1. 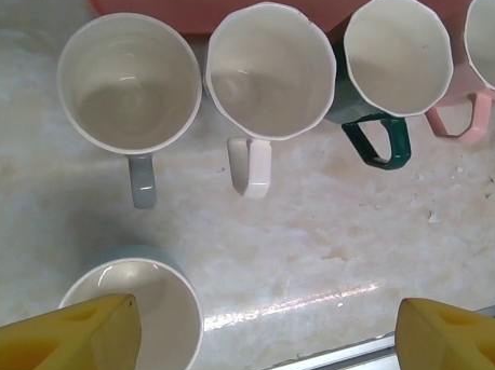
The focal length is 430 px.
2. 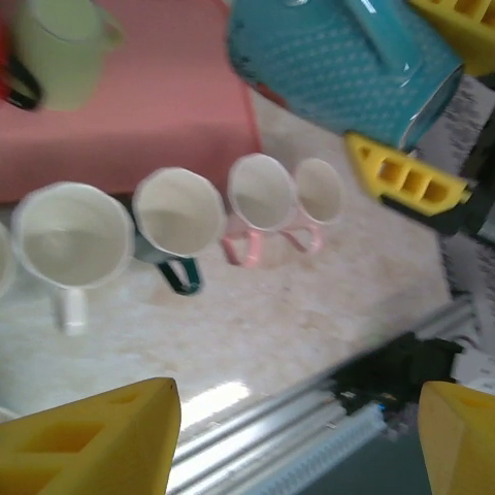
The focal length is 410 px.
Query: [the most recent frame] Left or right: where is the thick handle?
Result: right
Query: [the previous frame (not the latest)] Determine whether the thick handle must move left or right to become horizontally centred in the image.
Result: left
